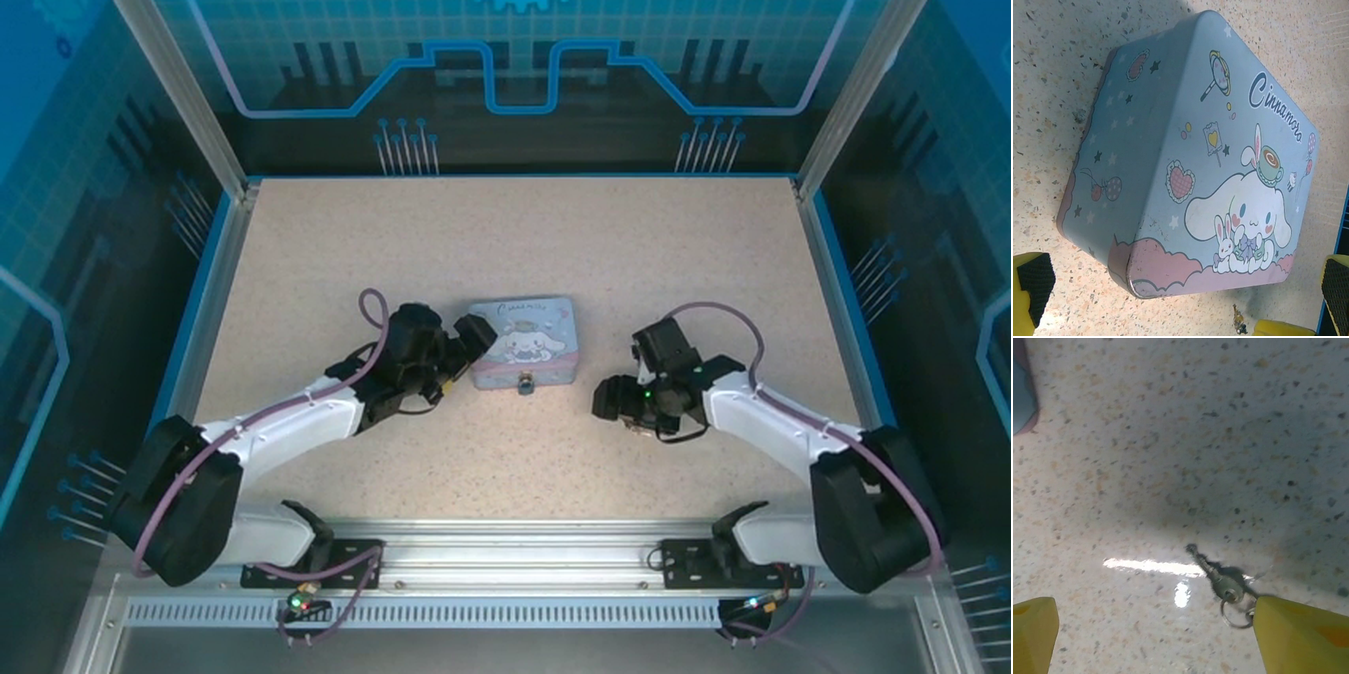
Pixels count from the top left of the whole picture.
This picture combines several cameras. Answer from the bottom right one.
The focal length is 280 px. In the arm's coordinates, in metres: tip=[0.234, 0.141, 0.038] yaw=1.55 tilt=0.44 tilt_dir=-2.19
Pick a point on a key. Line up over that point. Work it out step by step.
Key: at (1214, 575)
Where the gripper would land: (1180, 572)
Error right in the picture ≈ 0.015 m
Error up in the picture ≈ 0.001 m
Picture right, in the arm's axes = (cos(yaw), sin(yaw)) = (cos(1.55), sin(1.55)) = (0.021, 1.000)
Picture up, in the arm's axes = (-sin(yaw), cos(yaw)) = (-1.000, 0.021)
Move = error right × picture right + error up × picture up = 0.015 × (0.021, 1.000) + 0.001 × (-1.000, 0.021) = (-0.001, 0.015) m
New position = tip + move = (0.234, 0.141) + (-0.001, 0.015) = (0.233, 0.156) m
Length of the move = √((-0.001)² + 0.015²) = 0.015 m
Lined up already (within 0.02 m)? 0.015 < 0.02, so yes
